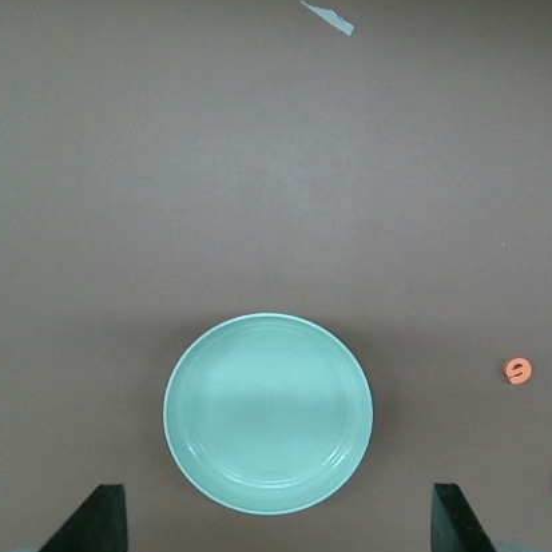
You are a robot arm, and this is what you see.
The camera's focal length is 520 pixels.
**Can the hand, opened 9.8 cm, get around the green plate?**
no

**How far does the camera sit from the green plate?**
approximately 51.4 cm

